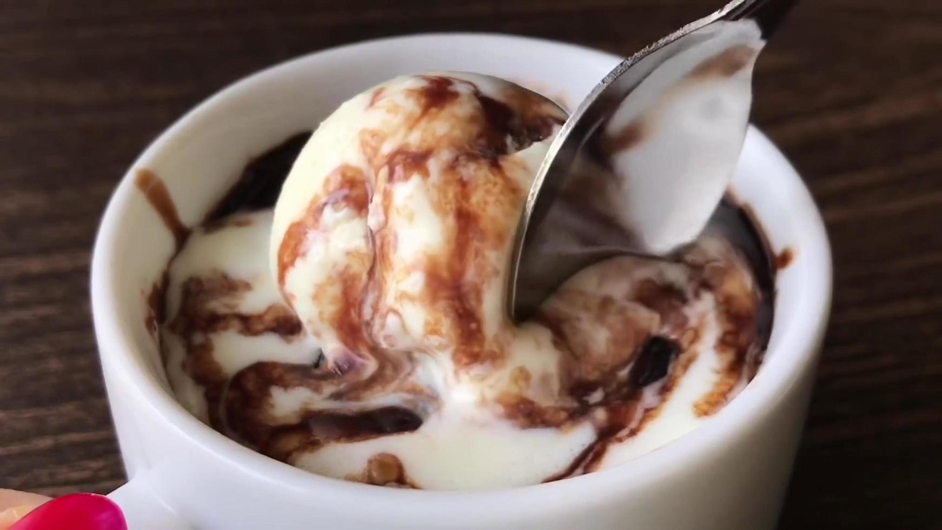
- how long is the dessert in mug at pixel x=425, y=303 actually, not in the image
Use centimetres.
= 7.6
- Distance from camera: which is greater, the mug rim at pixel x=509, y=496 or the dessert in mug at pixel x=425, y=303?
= dessert in mug
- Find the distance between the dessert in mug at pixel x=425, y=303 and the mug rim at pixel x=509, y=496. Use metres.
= 0.035
